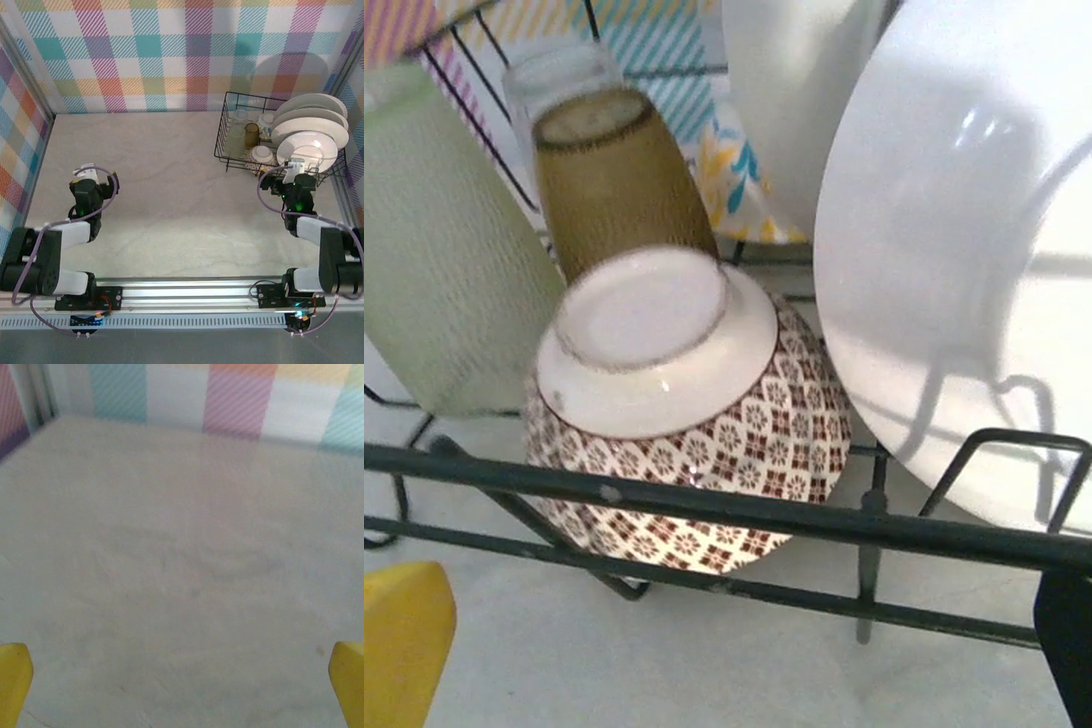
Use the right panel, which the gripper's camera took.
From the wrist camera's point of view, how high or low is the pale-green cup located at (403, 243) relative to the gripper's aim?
Up by 0.9 inches
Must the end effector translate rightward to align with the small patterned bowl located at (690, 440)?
No
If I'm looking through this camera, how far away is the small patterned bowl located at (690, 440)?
6.4 inches
